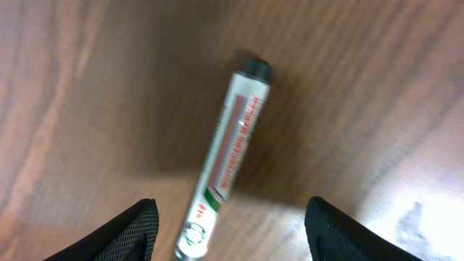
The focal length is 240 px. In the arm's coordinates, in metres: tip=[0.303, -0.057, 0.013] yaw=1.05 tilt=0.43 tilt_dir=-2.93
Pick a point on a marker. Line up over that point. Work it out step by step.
Marker: pixel (249, 87)
Spot straight below the gripper: (245, 192)
Gap right in the picture ≈ 0.005 m
Gap up in the picture ≈ 0.052 m
Picture right, in the arm's axes = (cos(yaw), sin(yaw)) = (cos(1.05), sin(1.05)) = (0.498, 0.867)
Picture up, in the arm's axes = (-sin(yaw), cos(yaw)) = (-0.867, 0.498)
Move = gap right · picture right + gap up · picture up = 0.005 · (0.498, 0.867) + 0.052 · (-0.867, 0.498) = (-0.043, 0.030) m
New position = tip + move = (0.303, -0.057) + (-0.043, 0.030) = (0.260, -0.027) m
Distance to move = √((-0.043)² + 0.030²) = 0.052 m
Lined up to begin with (within 0.02 m)? 0.052 ≥ 0.02, so no
